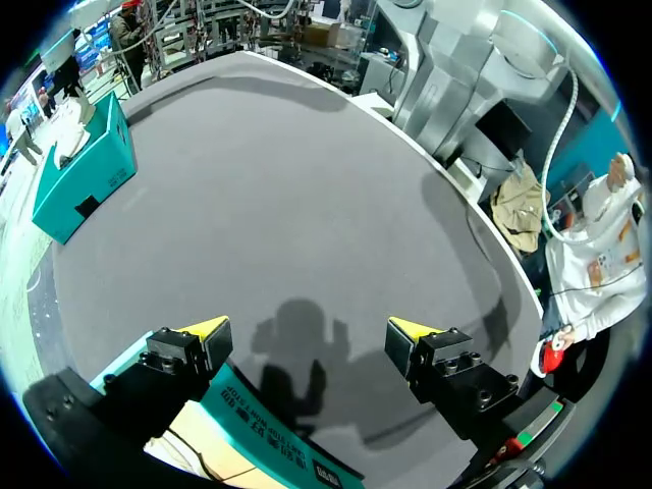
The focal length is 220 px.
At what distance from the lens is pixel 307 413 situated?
24.1 cm

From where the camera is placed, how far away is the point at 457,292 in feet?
1.154

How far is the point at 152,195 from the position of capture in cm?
33.2

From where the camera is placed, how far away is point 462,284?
36.0cm

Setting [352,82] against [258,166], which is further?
[352,82]

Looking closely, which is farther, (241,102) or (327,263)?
(241,102)

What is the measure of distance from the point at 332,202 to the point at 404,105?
692 millimetres

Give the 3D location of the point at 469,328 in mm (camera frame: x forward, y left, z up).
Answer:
(326, -294, -166)

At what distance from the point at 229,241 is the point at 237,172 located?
14.5cm

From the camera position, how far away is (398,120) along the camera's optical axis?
0.794 metres

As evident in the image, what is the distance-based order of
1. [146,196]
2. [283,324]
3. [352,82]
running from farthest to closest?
[352,82], [146,196], [283,324]

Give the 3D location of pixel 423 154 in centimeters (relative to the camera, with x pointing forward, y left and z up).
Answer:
(49.8, -27.9, 24.2)

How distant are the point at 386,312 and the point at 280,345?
170mm

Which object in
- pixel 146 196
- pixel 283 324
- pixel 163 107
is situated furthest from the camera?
pixel 163 107

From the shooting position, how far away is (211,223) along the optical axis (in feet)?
1.087

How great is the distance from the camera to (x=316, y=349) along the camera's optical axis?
282 millimetres

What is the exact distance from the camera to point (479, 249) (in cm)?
40.5

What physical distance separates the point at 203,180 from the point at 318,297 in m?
0.304

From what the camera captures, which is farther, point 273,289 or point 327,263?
point 327,263

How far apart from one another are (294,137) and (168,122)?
379mm

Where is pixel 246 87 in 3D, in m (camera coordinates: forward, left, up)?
(0.520, 0.232, 0.497)

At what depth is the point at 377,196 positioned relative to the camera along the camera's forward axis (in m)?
0.406

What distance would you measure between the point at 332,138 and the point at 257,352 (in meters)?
0.457
